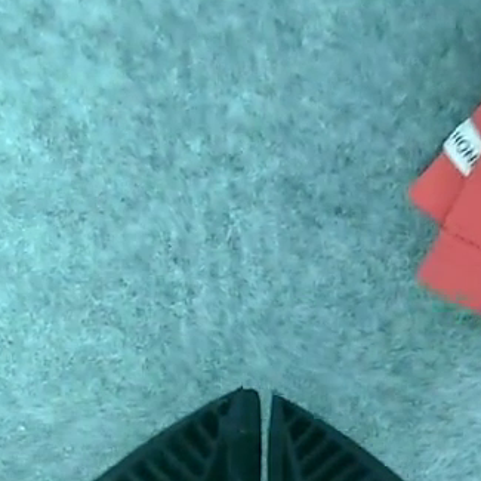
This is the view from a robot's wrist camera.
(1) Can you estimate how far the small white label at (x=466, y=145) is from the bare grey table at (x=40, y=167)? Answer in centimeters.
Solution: approx. 13.3 centimeters
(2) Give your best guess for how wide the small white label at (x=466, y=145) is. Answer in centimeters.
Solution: approx. 1.1 centimeters
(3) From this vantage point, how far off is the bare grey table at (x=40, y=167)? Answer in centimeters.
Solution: approx. 21.4 centimeters
